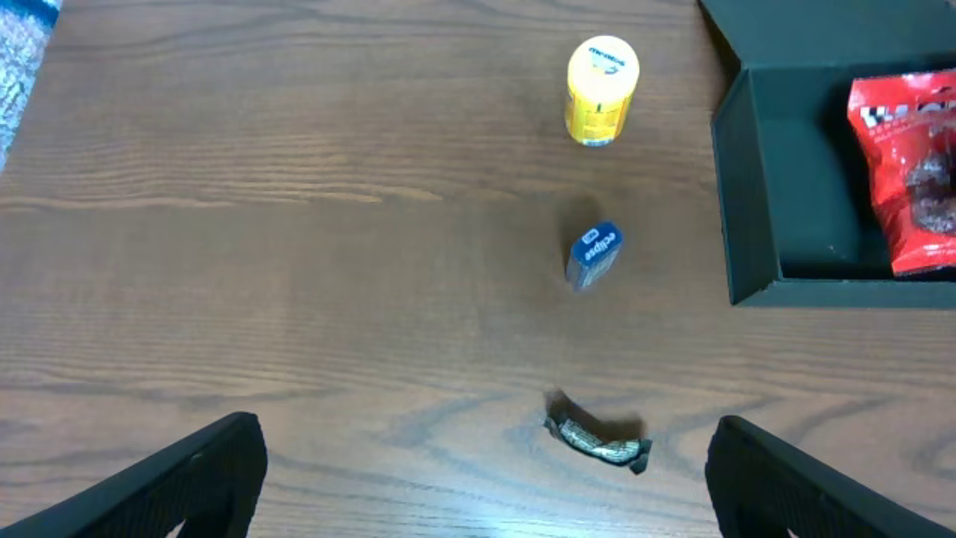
After mirroring the image left-to-right, on which side of the gripper, right or left, would the dark snack seen at (592, 435) sit?
[a] left
[b] right
Answer:
[a] left
Suppose the image is a map with north at the top. Is the dark snack seen at (592, 435) north of the small blue Eclipse gum pack seen at (595, 248)?
[a] yes
[b] no
Answer:
[b] no
